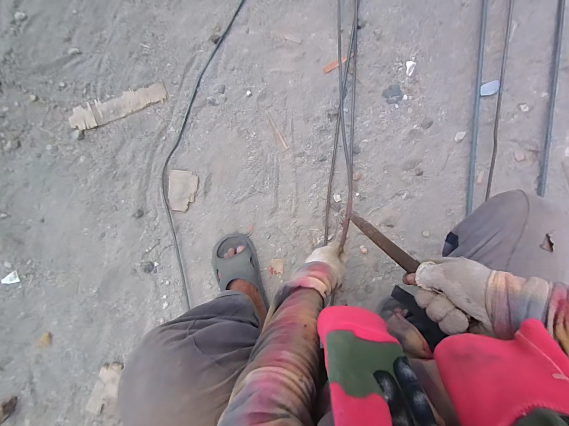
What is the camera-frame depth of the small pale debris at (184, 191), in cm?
73.2
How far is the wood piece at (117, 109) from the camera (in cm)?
73.9
